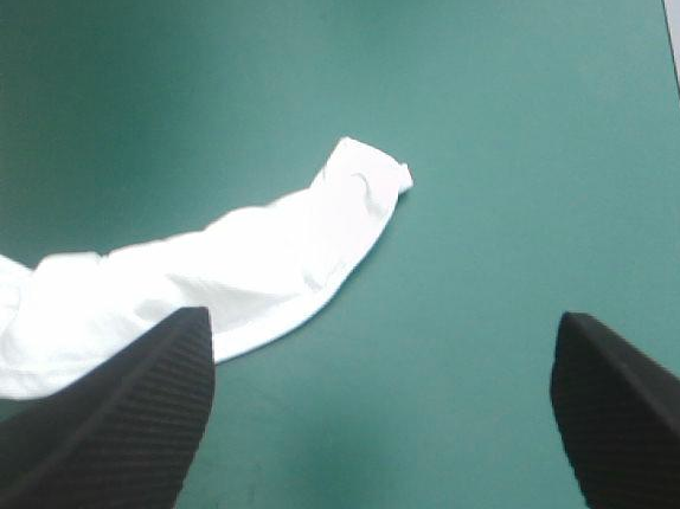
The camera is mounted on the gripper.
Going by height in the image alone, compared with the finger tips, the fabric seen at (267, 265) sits higher.
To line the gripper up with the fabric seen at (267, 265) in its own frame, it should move 8.0 cm to the left and 11.6 cm down.
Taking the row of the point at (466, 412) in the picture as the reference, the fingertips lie above it.
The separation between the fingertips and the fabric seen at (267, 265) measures 29.8 cm.
